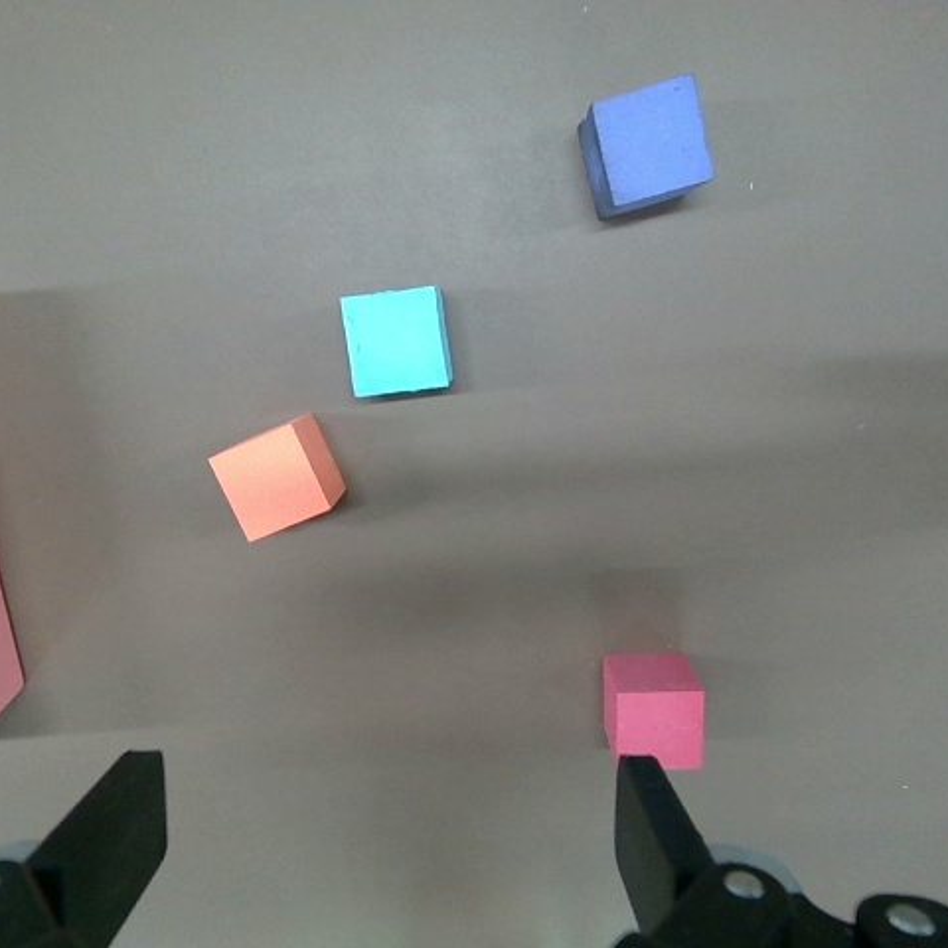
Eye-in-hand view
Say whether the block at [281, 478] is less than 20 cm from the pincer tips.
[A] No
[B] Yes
A

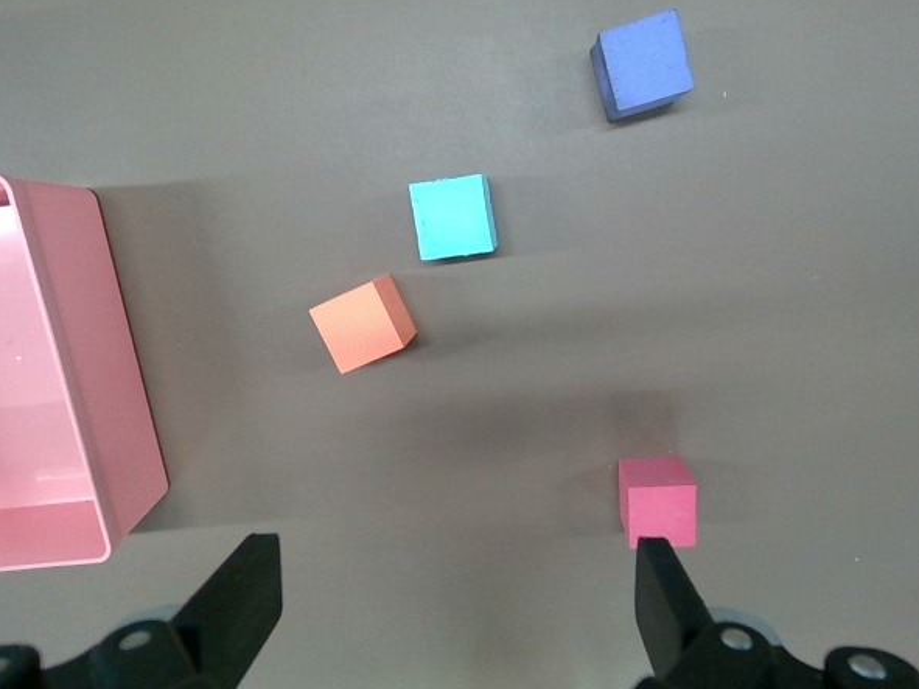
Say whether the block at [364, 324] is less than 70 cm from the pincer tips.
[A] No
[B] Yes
B

